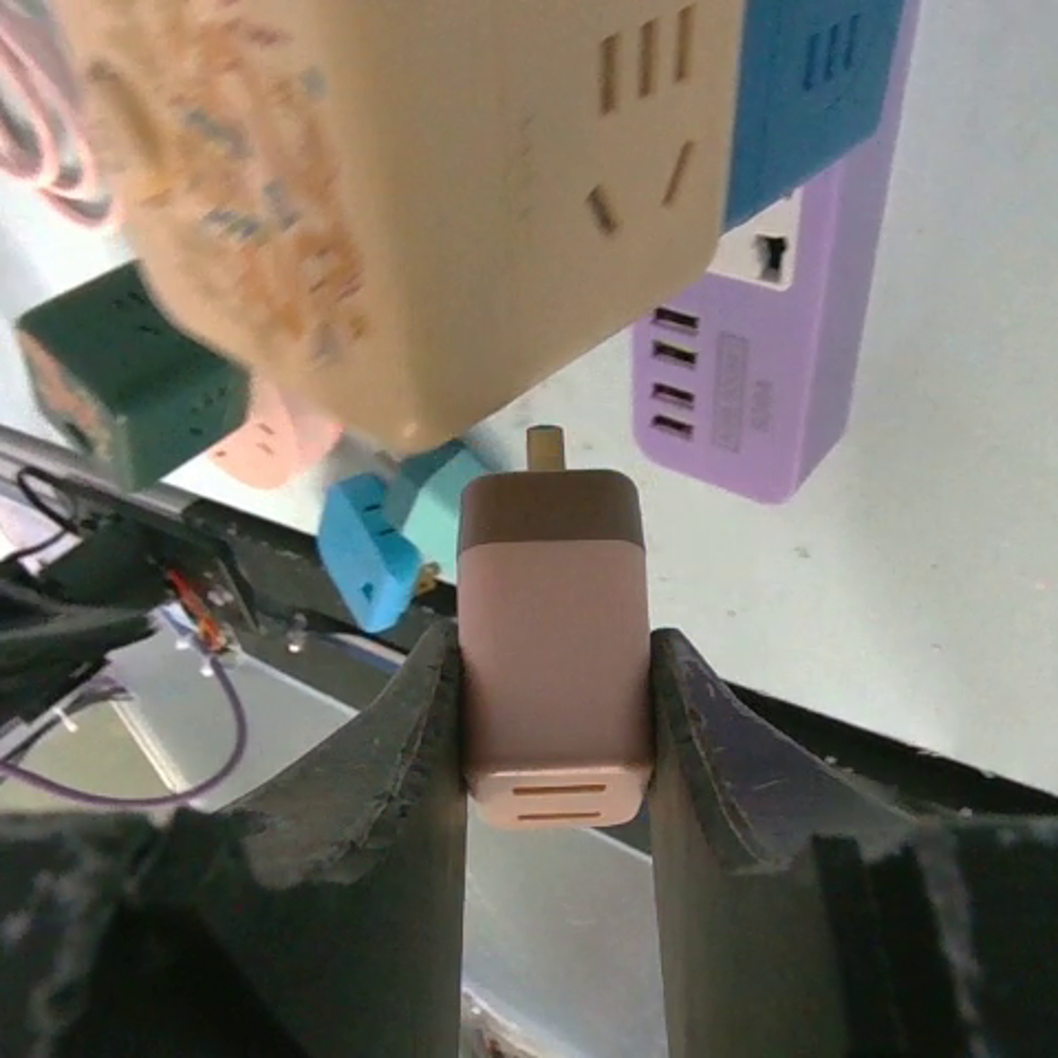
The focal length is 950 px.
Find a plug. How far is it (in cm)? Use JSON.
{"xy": [549, 585], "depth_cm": 13.0}
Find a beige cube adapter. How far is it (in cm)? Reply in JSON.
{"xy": [419, 175], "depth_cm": 8.5}
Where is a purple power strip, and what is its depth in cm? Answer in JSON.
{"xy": [743, 351], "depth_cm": 22.3}
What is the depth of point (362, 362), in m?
0.098
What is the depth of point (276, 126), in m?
0.086
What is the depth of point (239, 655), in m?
0.648
